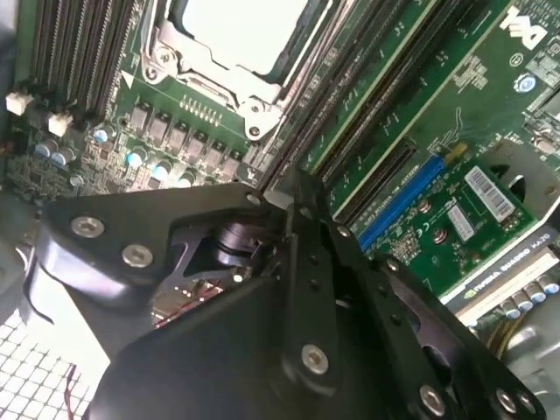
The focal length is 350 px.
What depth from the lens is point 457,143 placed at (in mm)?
170

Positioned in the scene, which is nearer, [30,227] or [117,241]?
[117,241]

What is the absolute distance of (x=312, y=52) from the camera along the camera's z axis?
151mm

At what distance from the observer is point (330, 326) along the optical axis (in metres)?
0.075

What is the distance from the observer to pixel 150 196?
0.307ft

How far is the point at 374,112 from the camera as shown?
163 mm

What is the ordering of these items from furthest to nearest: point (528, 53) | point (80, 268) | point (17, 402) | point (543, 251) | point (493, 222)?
point (17, 402) > point (543, 251) > point (528, 53) > point (493, 222) > point (80, 268)

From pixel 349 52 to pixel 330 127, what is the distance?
0.114 ft

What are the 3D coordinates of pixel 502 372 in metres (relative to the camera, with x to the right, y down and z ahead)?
(0.059, 0.044, 0.091)

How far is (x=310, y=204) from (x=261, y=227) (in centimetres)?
2.9

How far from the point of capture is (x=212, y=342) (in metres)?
0.067

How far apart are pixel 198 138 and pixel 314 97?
0.206ft

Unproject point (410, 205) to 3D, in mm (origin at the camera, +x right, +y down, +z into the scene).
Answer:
(67, -1, 176)

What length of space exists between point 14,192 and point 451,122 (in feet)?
0.829

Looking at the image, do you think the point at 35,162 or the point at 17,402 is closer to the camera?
the point at 35,162

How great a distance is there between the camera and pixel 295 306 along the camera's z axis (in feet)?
0.249

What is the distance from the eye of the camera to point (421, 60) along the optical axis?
14.8 cm
